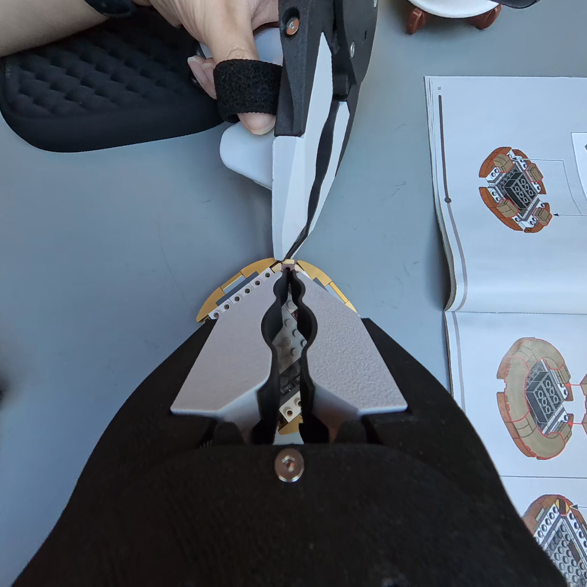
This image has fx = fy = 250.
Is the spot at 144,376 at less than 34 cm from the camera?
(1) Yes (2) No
(1) Yes
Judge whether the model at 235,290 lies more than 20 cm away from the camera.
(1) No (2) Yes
(1) No
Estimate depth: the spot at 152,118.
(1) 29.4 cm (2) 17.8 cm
(2) 17.8 cm
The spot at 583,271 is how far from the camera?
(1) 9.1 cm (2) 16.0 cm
(2) 16.0 cm
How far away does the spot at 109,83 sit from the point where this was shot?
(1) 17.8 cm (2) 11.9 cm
(1) 17.8 cm
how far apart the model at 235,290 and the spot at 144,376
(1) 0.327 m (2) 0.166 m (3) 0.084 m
(3) 0.084 m
